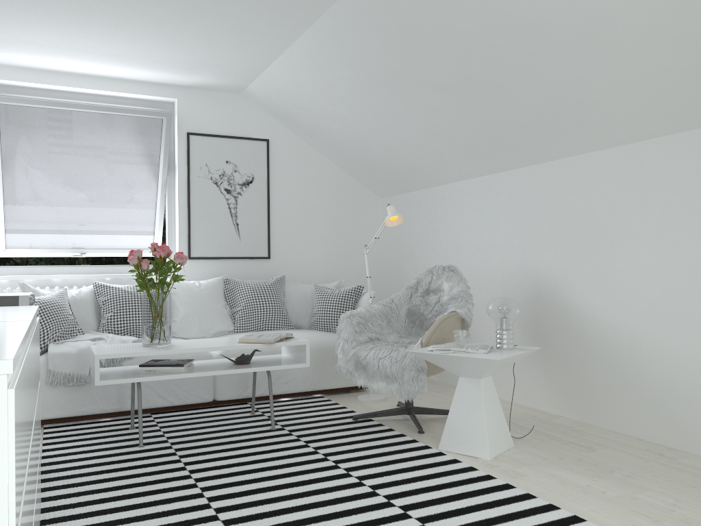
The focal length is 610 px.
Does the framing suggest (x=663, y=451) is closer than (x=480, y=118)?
Yes

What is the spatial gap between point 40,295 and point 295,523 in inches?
109

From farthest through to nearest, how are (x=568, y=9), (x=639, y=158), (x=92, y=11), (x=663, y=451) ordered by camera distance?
(x=92, y=11) > (x=639, y=158) > (x=663, y=451) > (x=568, y=9)

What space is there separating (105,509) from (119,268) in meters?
2.91

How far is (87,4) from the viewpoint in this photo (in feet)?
11.5

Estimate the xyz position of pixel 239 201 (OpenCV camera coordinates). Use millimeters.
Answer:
(-967, -542, 5311)

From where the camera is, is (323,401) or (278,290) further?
(278,290)

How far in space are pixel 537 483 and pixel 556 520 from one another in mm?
386

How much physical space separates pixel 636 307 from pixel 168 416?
2920 mm

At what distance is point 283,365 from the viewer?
362 cm

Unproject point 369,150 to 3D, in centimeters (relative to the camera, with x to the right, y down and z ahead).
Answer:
(16, -94, 508)

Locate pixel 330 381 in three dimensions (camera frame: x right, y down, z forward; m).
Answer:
(-0.14, 0.88, 4.50)

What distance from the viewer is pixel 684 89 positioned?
2.83 m

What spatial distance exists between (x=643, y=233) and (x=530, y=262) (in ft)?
2.90

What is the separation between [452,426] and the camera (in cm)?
313

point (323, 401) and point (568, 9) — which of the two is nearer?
point (568, 9)

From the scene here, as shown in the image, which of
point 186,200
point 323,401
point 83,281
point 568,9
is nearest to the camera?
point 568,9

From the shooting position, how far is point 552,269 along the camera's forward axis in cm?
390

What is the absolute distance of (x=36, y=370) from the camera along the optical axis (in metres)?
1.94

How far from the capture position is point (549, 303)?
3928mm

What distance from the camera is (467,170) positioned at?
15.0 feet

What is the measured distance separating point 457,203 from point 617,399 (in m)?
1.97

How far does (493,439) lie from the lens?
10.0 ft
